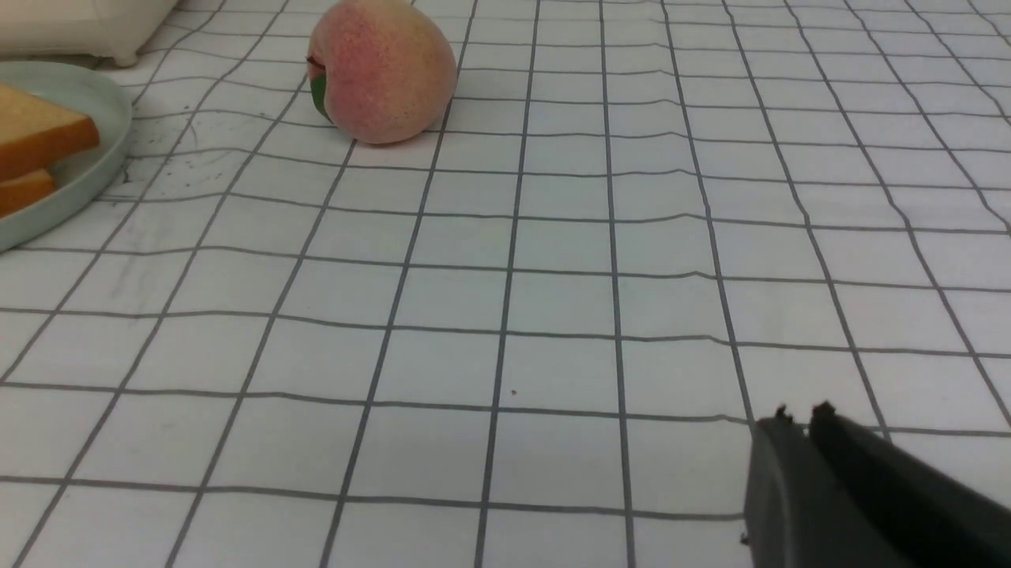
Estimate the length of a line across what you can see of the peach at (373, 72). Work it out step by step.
Physical span ≈ 8.0 cm
Endpoints: (308, 72), (457, 72)
Span in the image = 457 - 308 = 149 px
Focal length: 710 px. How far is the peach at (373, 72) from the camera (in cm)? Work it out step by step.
Distance from the camera = focal length × physical span / span in the image = 710 × 8.0 / 149 = 38.1 cm
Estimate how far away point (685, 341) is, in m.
0.294
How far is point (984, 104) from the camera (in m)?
0.439
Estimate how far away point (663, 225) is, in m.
0.352
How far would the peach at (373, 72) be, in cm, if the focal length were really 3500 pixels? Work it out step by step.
Distance from the camera = focal length × physical span / span in the image = 3500 × 8.0 / 149 = 187.9 cm
